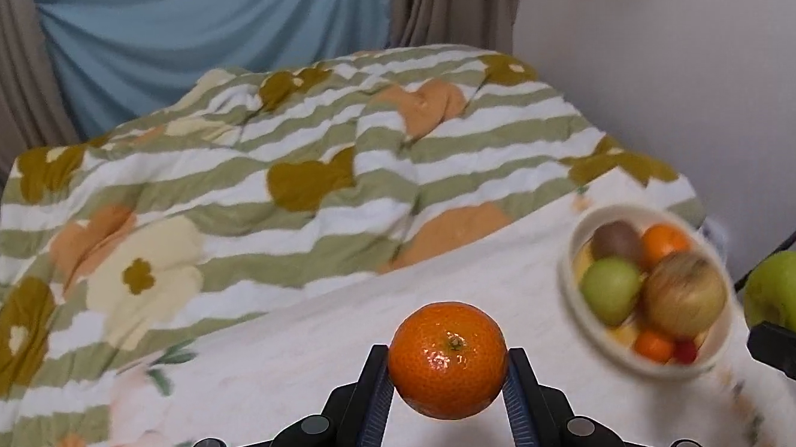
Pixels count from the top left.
**From the middle of the image, which direction, left or right, should a sideways sweep go so that it meets the white bowl @ <717, 338> on its way to the border? Answer in JSON.**
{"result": "right"}

**For a person standing where the camera is and facing the same way, which hand, right or left, is farther from the white bowl @ <717, 338>? Answer in JSON.**
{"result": "left"}

